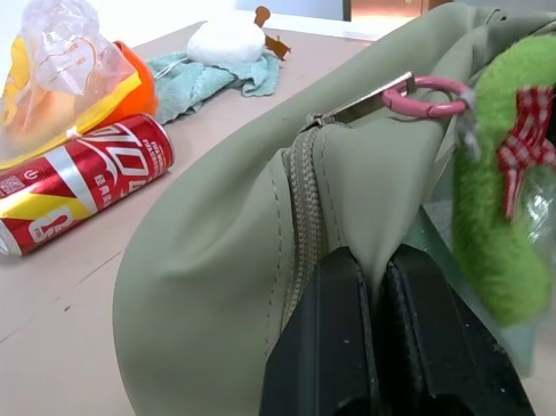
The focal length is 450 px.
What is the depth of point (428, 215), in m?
0.110
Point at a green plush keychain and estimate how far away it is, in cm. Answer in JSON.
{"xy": [512, 277], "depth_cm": 11.5}
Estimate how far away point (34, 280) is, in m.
0.289
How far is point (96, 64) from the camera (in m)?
0.319
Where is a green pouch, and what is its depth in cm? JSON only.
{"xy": [219, 260], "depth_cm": 10.1}
